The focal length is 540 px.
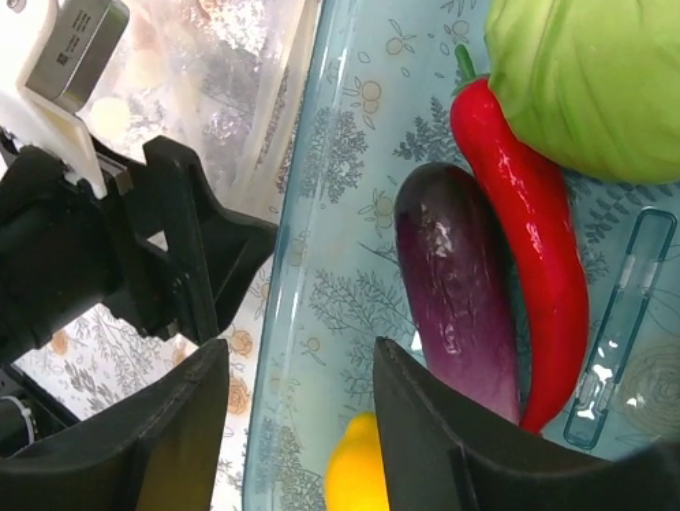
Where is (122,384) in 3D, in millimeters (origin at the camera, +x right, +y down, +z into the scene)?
(-179, 106, 425)

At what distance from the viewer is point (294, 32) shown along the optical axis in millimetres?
305

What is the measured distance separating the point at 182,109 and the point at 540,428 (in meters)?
0.286

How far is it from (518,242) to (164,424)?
6.61 inches

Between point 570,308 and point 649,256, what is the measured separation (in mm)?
44

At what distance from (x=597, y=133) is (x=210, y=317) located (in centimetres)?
16.7

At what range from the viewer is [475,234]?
224 millimetres

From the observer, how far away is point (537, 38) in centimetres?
16.6

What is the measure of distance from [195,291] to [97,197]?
56 millimetres

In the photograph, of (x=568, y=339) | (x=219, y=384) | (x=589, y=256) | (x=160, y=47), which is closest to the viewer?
(x=219, y=384)

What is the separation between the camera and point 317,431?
1.063ft

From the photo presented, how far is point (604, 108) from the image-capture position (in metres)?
0.161

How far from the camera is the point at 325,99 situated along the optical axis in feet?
0.979

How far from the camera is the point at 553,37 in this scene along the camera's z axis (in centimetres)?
16.2

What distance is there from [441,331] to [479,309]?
1.8 cm

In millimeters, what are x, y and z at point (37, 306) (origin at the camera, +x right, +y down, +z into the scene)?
(-119, 20, 201)

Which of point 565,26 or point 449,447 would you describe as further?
point 565,26

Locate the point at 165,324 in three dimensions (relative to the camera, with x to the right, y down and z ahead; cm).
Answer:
(-8.1, 3.2, 24.4)

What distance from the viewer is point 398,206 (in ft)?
0.793

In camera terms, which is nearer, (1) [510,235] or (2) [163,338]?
(1) [510,235]

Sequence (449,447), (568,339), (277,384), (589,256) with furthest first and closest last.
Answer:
(277,384), (589,256), (568,339), (449,447)

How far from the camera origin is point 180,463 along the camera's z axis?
90 millimetres

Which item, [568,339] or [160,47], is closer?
[568,339]
